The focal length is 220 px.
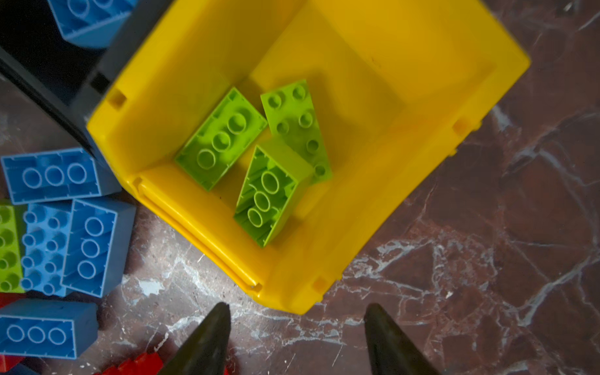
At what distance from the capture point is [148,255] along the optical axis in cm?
18.2

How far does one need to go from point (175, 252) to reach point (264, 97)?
0.14 m

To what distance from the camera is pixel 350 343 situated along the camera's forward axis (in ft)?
0.64

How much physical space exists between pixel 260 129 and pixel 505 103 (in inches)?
7.26

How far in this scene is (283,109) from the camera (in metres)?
0.14

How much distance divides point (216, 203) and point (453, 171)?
182 mm

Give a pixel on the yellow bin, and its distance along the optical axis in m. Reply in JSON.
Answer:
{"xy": [431, 56], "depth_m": 0.110}

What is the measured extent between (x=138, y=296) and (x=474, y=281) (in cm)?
28.6

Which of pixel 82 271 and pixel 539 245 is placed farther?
pixel 539 245

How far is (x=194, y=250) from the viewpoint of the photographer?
0.18 meters

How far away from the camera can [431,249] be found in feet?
0.61

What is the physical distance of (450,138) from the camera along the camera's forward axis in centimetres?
9.5

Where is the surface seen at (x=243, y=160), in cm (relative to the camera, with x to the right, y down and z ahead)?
(-4.3, -1.9, 16.6)

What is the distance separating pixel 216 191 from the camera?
168 millimetres

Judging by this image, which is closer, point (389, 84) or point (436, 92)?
point (436, 92)

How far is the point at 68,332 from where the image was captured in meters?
0.17

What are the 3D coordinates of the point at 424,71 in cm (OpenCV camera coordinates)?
(6.8, -5.9, 12.2)
